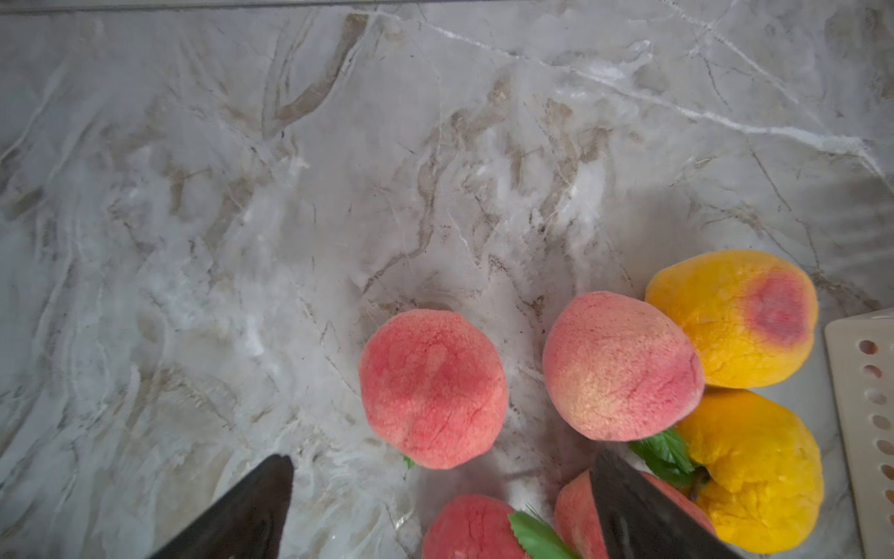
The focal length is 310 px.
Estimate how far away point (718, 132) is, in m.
0.217
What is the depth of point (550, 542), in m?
0.151
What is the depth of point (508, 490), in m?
0.192
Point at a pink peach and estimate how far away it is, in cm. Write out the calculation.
Pixel: (433, 390)
Endpoints: (364, 409), (502, 368)
Span in the image = sqrt((502 - 364)**2 + (409 - 368)**2) = 144 px
Real span ~ 6.2 cm
Distance = focal length * real span / span in the image = 310 * 6.2 / 144 = 13.3 cm
